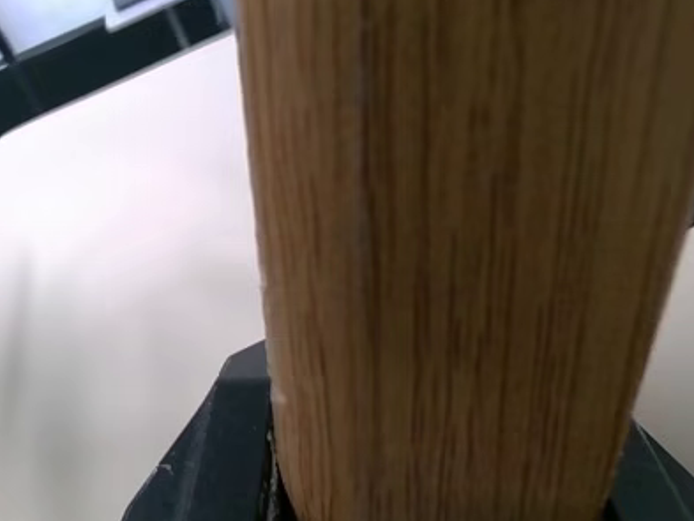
**Question:** Estimate depth: pixel (490,331). Measure in centimetres.
**Answer:** Around 5.2 cm.

**Question:** I'm wondering how far pixel (165,479) is from pixel (350,391). Measure in centimetres.
**Answer:** Around 2.2 cm.

**Question:** Based on this photo, what's the distance between pixel (226,444) and pixel (490,331), in centimetres?
**Answer:** Around 2.8 cm.

**Question:** What's the depth to pixel (244,401), in centimetres?
**Answer:** Around 6.9 cm.

**Question:** dist pixel (244,401) to pixel (343,493), in centimetres?
**Answer:** Around 1.7 cm.

**Question:** camera to pixel (219,504) distance pls
Measure in centimetres.
**Answer:** Around 6.0 cm.

**Question:** Looking at this photo, what's the depth of pixel (226,444), in centimetres?
**Answer:** Around 6.5 cm.

